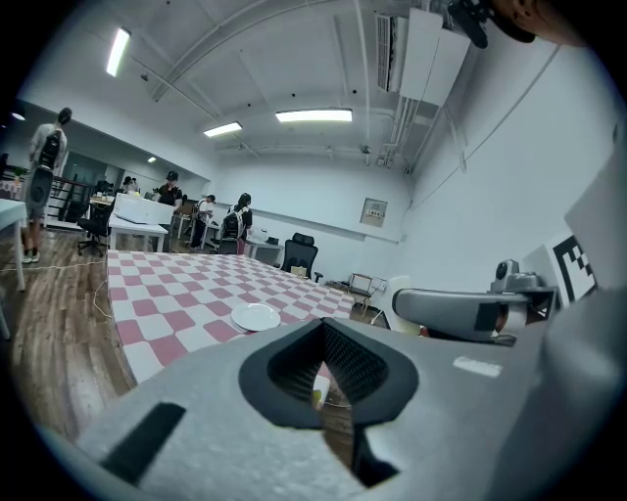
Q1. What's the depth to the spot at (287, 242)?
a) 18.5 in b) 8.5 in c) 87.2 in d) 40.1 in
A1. c) 87.2 in

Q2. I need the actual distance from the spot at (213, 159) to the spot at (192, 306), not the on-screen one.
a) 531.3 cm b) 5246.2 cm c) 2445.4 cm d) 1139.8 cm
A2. a) 531.3 cm

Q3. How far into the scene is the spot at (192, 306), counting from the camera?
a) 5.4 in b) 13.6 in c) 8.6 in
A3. b) 13.6 in

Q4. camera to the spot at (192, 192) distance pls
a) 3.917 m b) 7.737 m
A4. a) 3.917 m

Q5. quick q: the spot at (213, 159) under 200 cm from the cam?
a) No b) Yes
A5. a) No

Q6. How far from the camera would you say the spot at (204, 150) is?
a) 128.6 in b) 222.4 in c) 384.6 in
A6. a) 128.6 in

